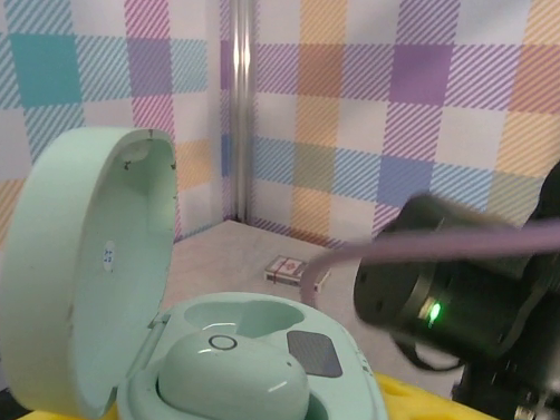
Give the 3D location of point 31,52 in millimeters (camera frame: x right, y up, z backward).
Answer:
(-315, 200, -541)

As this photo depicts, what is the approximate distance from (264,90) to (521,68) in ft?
1.428

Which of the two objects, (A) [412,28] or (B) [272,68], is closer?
(A) [412,28]

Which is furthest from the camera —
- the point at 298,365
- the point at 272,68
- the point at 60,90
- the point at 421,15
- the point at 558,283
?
the point at 272,68

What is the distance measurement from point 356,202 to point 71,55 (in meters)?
0.526

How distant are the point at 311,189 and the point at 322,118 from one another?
0.458 feet

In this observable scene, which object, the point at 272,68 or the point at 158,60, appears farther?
the point at 272,68

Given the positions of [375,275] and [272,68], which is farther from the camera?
[272,68]

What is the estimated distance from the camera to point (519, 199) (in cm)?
67.8

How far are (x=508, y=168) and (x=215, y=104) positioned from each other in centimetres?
51.8

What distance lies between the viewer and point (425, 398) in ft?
0.234

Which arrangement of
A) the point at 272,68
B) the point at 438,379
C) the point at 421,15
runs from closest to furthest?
the point at 438,379 < the point at 421,15 < the point at 272,68

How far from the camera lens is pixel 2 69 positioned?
0.516 meters

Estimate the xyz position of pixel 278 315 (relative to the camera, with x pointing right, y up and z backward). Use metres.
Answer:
(0.000, -0.023, -0.094)

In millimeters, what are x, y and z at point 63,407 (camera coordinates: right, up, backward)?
(-27, -24, -51)

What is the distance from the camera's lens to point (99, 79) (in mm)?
631

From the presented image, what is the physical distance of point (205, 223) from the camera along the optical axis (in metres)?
0.898

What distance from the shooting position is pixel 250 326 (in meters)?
0.092

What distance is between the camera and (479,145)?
2.265 feet

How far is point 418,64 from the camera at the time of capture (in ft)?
2.323

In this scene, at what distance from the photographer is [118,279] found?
0.077 meters

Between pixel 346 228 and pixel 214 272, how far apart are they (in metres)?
0.291

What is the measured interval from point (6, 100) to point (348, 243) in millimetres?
610
